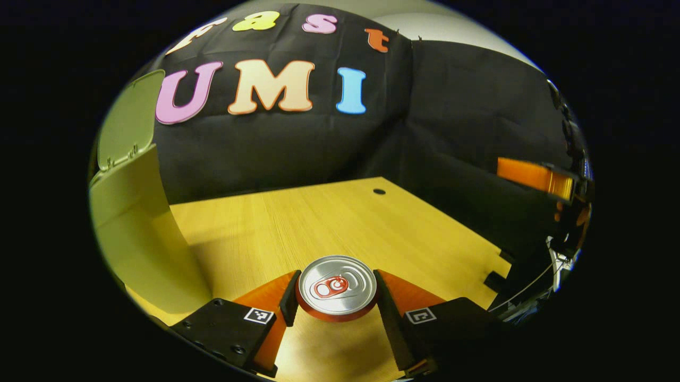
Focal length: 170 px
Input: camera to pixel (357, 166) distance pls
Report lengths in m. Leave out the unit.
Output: 0.851
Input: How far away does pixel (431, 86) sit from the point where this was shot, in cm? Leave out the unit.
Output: 62.9
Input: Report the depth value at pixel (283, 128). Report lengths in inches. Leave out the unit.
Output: 23.8
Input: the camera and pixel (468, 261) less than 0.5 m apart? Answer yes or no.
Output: yes
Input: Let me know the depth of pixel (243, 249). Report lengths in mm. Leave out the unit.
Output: 292
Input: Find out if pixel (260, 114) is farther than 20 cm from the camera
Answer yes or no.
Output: yes
